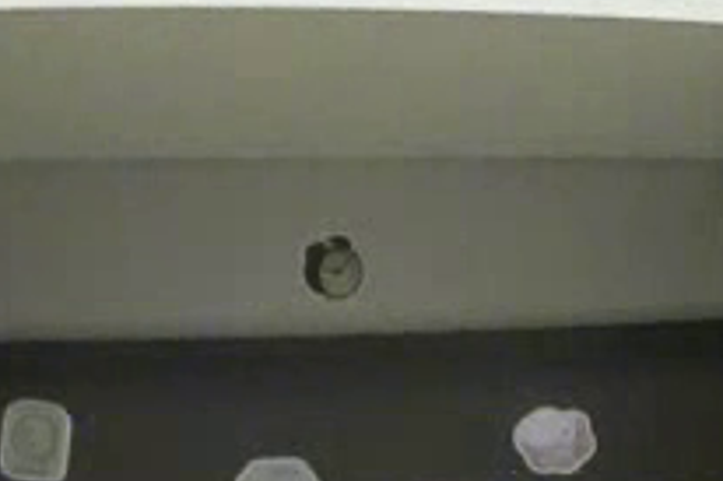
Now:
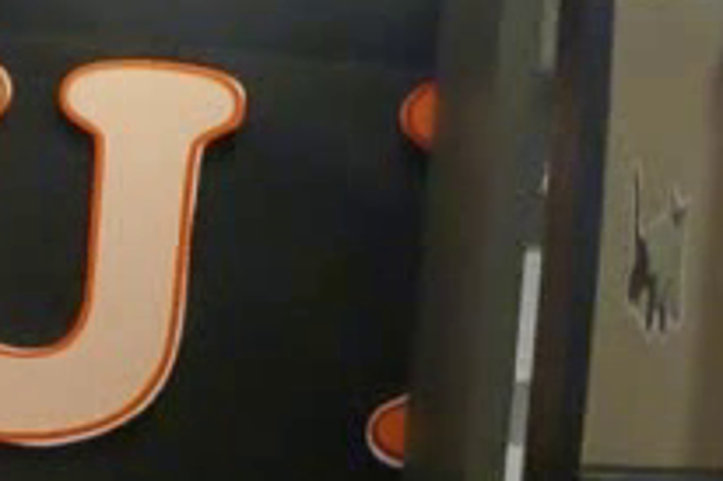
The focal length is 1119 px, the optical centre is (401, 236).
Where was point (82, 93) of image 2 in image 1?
out of view
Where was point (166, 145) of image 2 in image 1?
out of view
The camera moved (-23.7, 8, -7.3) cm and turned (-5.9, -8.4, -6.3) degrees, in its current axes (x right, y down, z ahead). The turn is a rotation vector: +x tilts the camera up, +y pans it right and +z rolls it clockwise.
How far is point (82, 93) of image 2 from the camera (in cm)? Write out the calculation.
Same point in image 1: out of view, so can't triangulate
Estimated depth ≈ 67.0 cm
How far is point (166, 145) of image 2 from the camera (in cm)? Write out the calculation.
Same point in image 1: out of view, so can't triangulate
Estimated depth ≈ 67.9 cm
